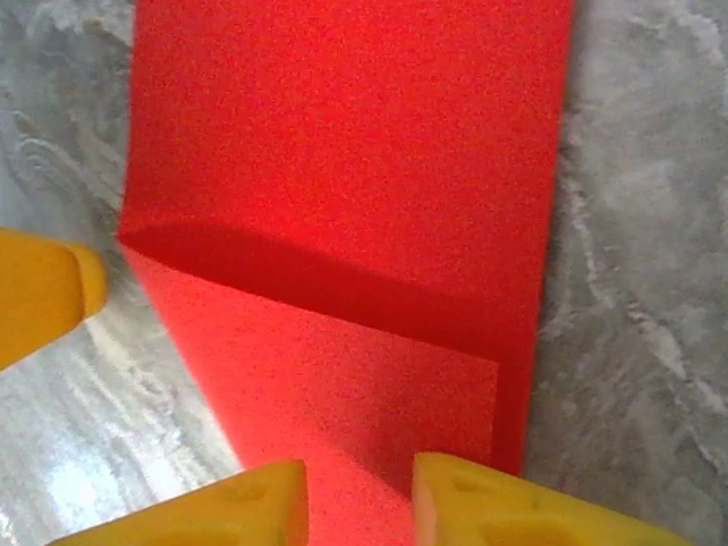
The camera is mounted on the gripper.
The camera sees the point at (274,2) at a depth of 0.112 metres.
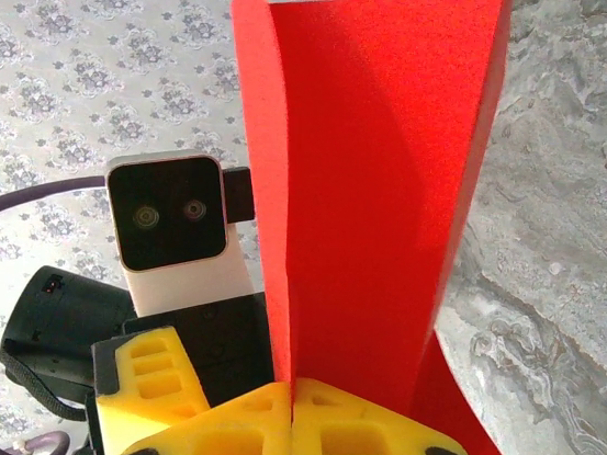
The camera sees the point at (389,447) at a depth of 0.064 metres.
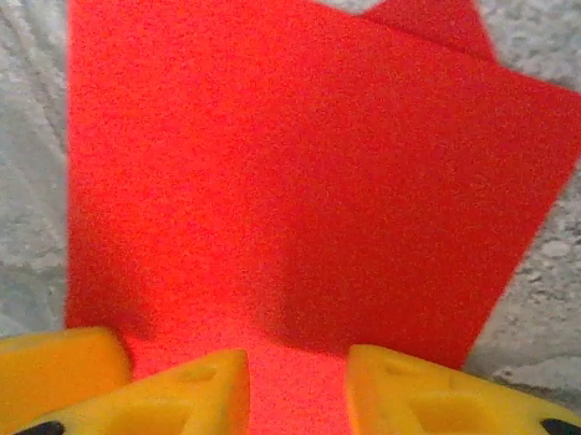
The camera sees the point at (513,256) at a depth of 0.070 metres.
